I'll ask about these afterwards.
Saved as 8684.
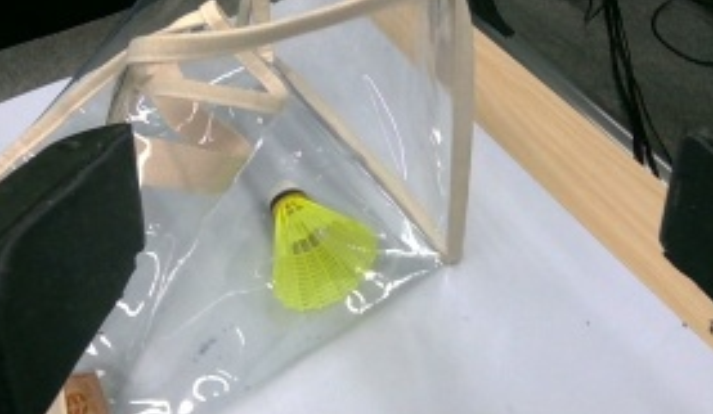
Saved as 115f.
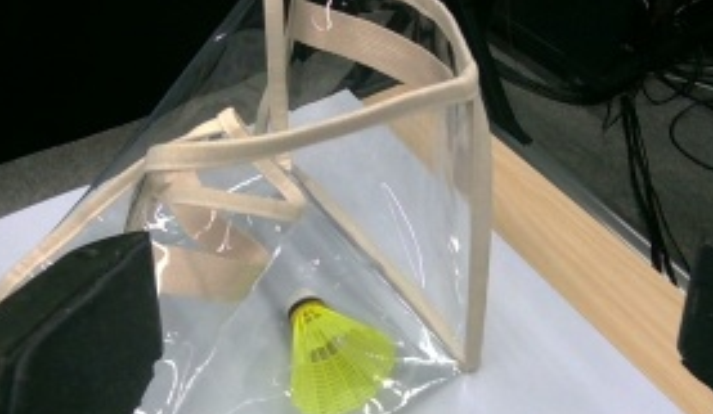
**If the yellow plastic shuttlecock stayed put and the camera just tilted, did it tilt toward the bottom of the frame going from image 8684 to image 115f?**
no

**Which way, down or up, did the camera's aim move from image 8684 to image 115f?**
up

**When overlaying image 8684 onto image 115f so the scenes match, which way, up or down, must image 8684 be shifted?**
down

